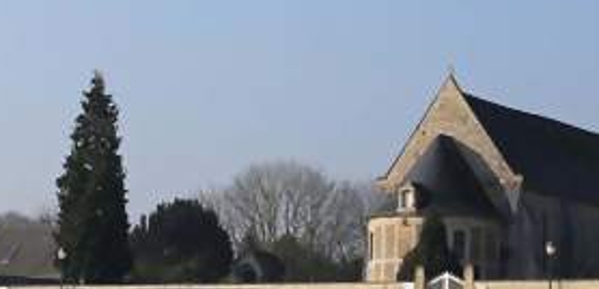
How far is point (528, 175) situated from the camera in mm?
75160

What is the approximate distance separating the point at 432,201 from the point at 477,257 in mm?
3059

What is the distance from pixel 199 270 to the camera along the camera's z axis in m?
78.7

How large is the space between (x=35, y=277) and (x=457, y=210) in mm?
18517

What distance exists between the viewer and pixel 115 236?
6850 cm

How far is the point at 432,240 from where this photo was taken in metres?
67.5

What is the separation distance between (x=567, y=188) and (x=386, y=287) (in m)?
25.6

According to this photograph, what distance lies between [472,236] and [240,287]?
20.1 meters

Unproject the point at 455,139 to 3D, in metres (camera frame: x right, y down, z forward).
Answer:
(6.85, -0.24, 76.17)

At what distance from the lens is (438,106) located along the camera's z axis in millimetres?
77650

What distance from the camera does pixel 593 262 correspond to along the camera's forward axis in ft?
260

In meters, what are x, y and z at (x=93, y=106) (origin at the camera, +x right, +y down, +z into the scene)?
(-8.54, -1.56, 70.49)

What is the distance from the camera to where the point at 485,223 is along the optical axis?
72.2 metres

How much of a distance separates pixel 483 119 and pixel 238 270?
42.7 feet

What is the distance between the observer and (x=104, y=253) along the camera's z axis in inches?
2676

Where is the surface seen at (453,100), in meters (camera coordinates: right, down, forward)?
(6.82, -1.97, 76.82)

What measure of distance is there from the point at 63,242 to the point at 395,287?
17.9 m

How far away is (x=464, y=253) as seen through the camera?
2811 inches
